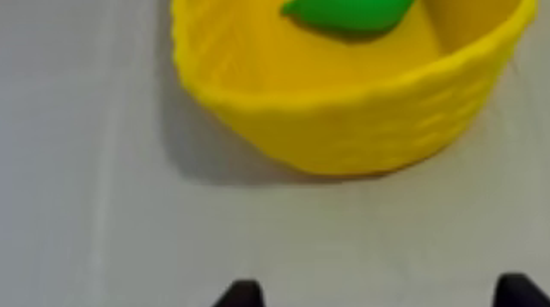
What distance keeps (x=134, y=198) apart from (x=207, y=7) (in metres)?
0.14

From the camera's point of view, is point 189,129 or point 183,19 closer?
point 183,19

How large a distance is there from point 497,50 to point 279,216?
18.2cm

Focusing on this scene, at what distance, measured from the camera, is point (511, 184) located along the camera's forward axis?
39.9cm

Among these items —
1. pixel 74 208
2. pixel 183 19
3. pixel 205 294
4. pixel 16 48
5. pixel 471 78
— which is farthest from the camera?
pixel 16 48

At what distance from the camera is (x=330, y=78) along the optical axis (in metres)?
0.45

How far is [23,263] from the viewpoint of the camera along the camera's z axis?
457 mm

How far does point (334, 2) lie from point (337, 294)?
18.7cm

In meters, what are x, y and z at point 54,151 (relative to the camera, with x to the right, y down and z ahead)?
(-0.171, -0.002, 0.495)

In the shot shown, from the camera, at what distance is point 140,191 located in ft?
1.52

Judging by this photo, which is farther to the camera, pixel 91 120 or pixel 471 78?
pixel 91 120

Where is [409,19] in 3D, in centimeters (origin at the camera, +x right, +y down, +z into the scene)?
(9.3, -9.4, 45.3)

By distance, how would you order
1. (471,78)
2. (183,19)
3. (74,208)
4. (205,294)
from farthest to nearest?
(74,208) → (205,294) → (183,19) → (471,78)

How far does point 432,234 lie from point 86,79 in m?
0.30

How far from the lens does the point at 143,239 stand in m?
0.44

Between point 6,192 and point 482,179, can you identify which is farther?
point 6,192

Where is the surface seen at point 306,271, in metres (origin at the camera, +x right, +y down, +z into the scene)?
(0.019, 0.073, 0.406)

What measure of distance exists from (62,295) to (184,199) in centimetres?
11.0

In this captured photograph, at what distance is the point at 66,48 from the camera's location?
54.3 centimetres

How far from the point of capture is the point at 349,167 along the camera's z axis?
400 mm

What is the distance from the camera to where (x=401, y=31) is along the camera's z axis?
45.2cm

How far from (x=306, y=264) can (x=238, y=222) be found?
0.06 m

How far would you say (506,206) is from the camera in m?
0.39
